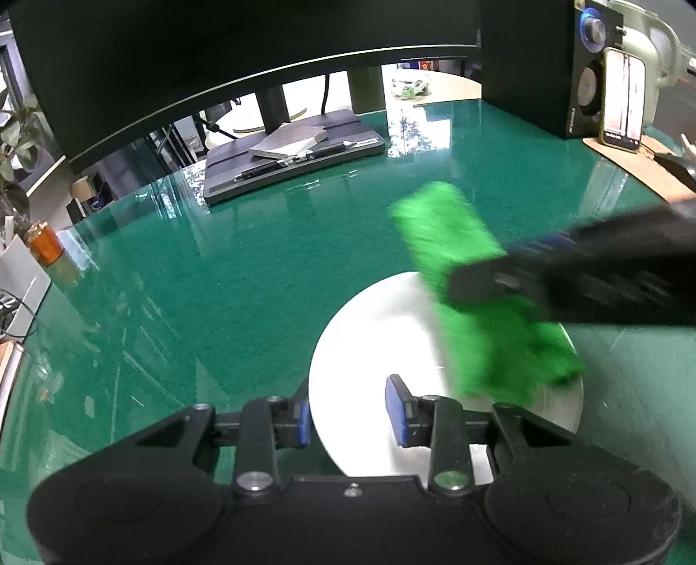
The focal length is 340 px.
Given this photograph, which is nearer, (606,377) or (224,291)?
(606,377)

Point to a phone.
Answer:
(622, 100)

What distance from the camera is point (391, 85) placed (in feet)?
2.32

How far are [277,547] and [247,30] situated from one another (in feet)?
1.28

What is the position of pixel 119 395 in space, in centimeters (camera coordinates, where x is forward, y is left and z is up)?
(19.3, 16.7, -7.9)

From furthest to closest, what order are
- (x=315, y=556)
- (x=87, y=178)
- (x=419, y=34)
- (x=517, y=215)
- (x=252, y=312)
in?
(x=87, y=178), (x=419, y=34), (x=517, y=215), (x=252, y=312), (x=315, y=556)

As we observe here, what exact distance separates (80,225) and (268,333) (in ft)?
1.54

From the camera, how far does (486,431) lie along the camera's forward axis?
8.6cm

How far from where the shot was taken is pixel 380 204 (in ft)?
0.98

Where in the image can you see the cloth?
(484,307)

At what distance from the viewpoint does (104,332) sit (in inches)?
9.46

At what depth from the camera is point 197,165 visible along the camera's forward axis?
45.6cm

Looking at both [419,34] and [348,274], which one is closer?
[348,274]

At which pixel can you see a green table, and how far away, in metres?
(213, 285), 0.257 metres

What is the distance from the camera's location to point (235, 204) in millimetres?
343

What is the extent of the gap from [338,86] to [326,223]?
2.132 ft

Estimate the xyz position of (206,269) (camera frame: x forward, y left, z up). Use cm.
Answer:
(27.3, 12.2, 1.2)

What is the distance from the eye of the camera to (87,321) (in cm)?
25.6

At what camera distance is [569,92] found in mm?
325

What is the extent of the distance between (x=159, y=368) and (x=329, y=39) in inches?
13.99
